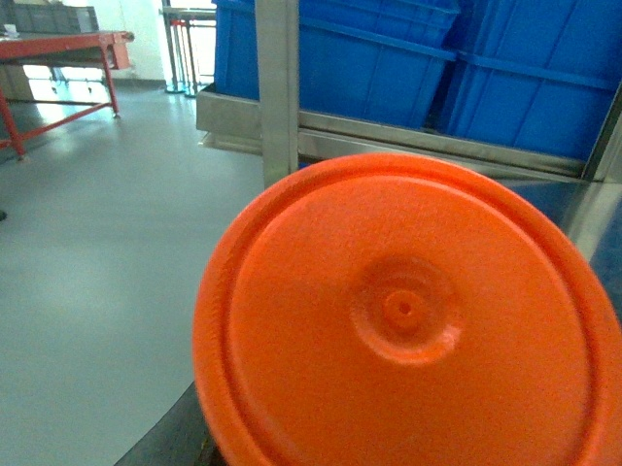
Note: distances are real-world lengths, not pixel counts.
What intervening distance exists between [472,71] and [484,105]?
2.72 inches

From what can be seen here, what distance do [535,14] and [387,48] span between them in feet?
0.843

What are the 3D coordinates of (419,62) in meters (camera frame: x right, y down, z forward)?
(0.198, -0.352, 0.759)

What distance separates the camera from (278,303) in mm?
71

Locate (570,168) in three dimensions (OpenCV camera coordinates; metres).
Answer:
(0.502, -0.147, 0.771)

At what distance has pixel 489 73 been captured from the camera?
71.9 centimetres

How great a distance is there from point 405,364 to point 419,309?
10mm

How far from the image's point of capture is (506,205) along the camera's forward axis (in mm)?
70

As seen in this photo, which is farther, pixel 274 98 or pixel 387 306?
pixel 274 98

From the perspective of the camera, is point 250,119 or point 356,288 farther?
point 250,119

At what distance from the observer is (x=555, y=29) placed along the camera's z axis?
680 mm

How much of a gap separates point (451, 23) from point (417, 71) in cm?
9.8

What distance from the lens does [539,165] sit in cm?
78.4

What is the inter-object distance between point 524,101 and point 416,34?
244 millimetres

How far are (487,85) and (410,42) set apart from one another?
0.167 meters

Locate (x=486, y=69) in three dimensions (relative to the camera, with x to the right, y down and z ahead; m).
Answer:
(0.310, -0.319, 0.714)

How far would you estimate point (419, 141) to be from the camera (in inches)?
29.73

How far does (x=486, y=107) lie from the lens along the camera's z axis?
75.3cm

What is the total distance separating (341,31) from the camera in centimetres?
72.6

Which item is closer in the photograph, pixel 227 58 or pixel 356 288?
pixel 356 288

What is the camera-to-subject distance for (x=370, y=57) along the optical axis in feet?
2.484
